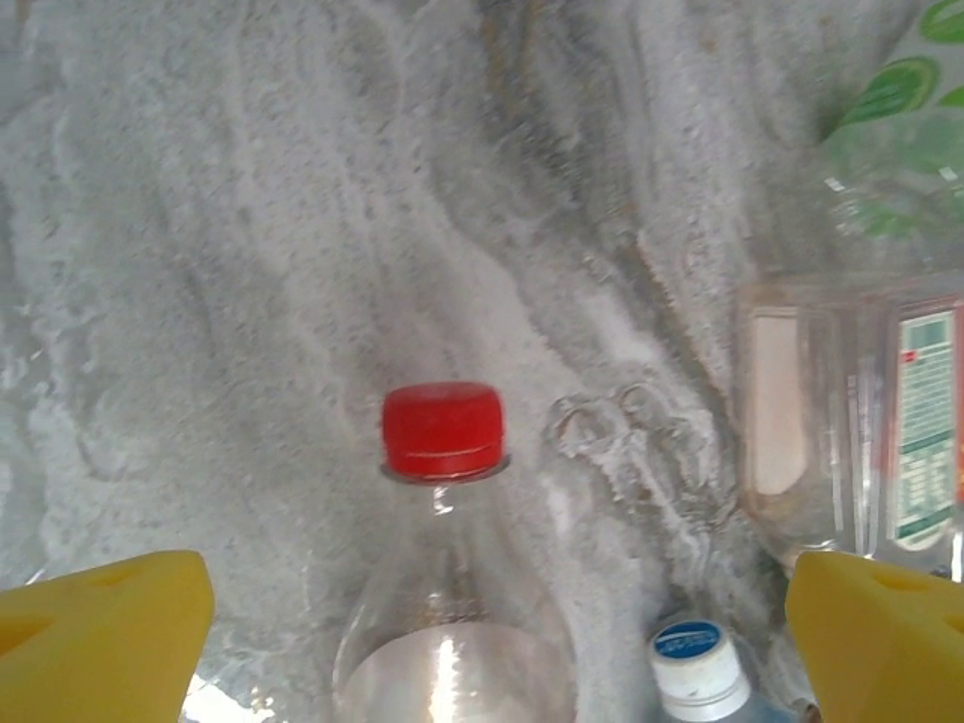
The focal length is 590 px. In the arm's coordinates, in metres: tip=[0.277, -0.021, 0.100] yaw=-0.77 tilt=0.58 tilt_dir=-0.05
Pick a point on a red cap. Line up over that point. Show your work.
Red cap: at (443, 430)
Spot straight below the gripper: (364, 462)
Gap right in the image ≈ 0.007 m
Gap up in the image ≈ 0.017 m
Image right, in the arm's axes = (cos(yaw), sin(yaw)) = (cos(-0.77), sin(-0.77)) = (0.718, -0.696)
Image up, in the arm's axes = (-sin(yaw), cos(yaw)) = (0.696, 0.718)
Move = gap right × image right + gap up × image up = 0.007 × (0.718, -0.696) + 0.017 × (0.696, 0.718) = (0.017, 0.007) m
Target = tip + move = (0.277, -0.021) + (0.017, 0.007) = (0.294, -0.014) m
Distance to move = √(0.017² + 0.007²) = 0.018 m
Lined up to begin with (within 0.02 m)? 0.018 < 0.02, so yes
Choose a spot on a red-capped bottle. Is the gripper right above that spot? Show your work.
Red-capped bottle: at (487, 669)
Spot straight below the gripper: (364, 462)
Gap right in the image ≈ 0.023 m
Gap up in the image ≈ -0.051 m
Image right, in the arm's axes = (cos(yaw), sin(yaw)) = (cos(-0.77), sin(-0.77)) = (0.718, -0.696)
Image up, in the arm's axes = (-sin(yaw), cos(yaw)) = (0.696, 0.718)
Move = gap right × image right + gap up × image up = 0.023 × (0.718, -0.696) + (-0.051) × (0.696, 0.718) = (-0.019, -0.053) m
Target = tip + move = (0.277, -0.021) + (-0.019, -0.053) = (0.258, -0.074) m
Distance to move = √((-0.019)² + (-0.053)²) = 0.056 m
Lined up (within 0.02 m)? 0.056 ≥ 0.02, so no
